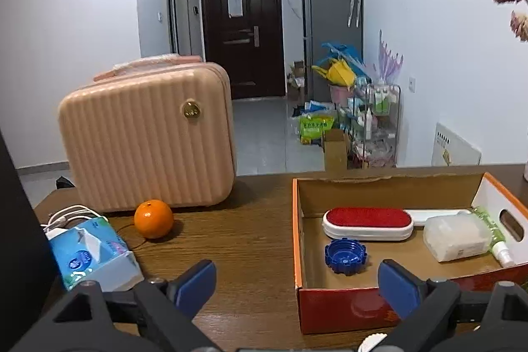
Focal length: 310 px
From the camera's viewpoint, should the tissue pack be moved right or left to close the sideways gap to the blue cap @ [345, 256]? right
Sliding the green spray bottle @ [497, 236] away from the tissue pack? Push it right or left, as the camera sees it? right
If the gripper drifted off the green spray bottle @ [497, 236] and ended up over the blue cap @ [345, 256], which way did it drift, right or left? left
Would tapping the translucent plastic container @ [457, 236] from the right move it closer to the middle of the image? yes
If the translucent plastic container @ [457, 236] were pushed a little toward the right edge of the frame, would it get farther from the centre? yes
